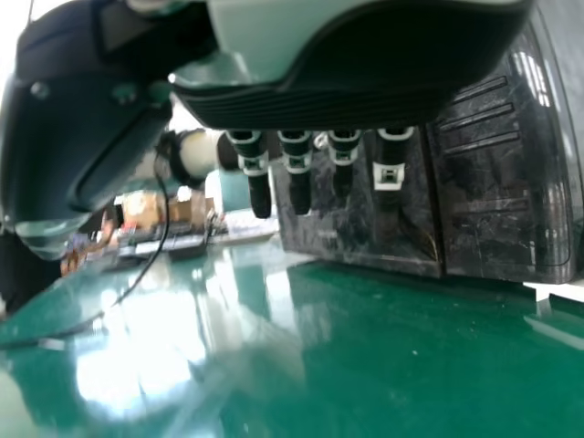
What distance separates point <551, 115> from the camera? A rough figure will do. Roughly 13 cm.
